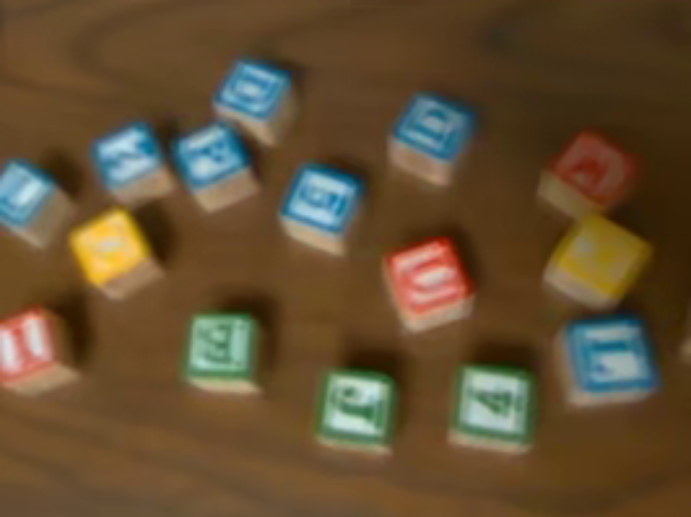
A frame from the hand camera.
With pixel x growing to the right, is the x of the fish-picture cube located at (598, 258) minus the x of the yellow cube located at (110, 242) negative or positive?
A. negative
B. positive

B

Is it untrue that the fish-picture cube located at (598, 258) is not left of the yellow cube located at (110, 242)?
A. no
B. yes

A

